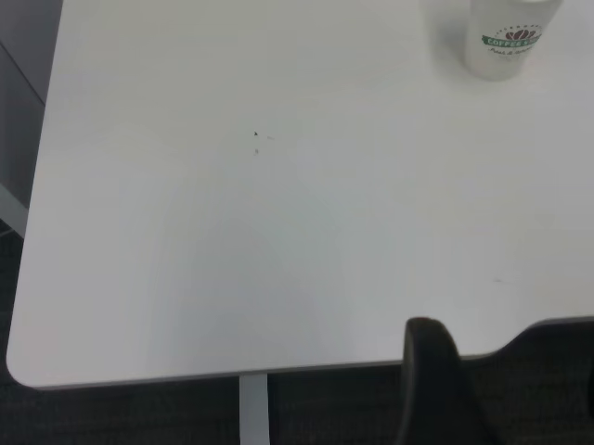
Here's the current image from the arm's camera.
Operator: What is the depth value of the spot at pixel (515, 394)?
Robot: 1.224 m
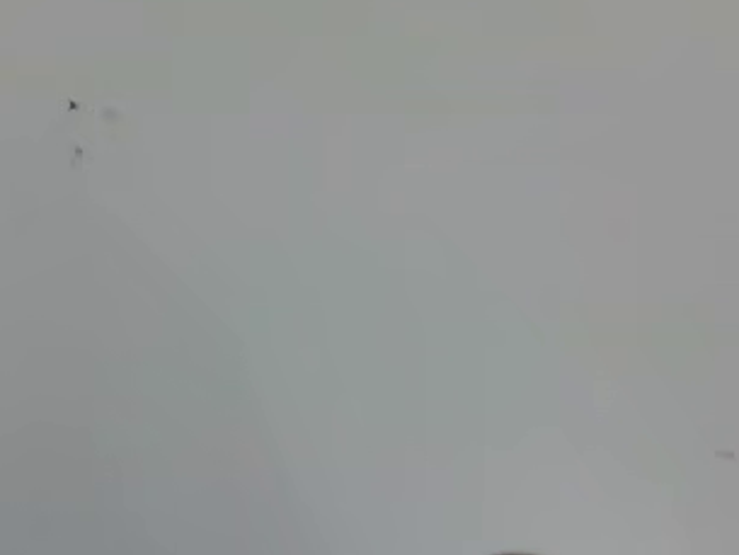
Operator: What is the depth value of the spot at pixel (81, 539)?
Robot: 0.480 m
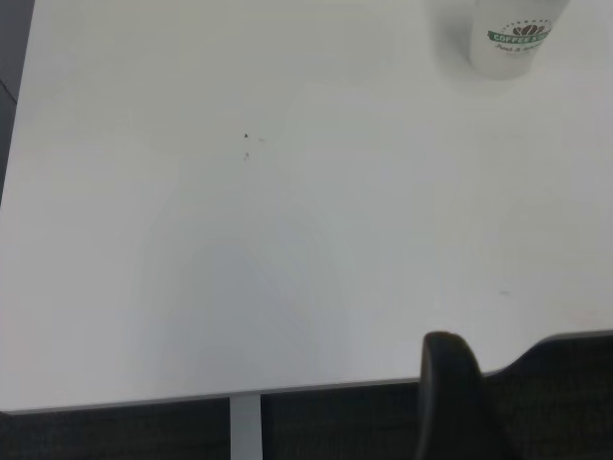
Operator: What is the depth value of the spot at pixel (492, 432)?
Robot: 0.091 m
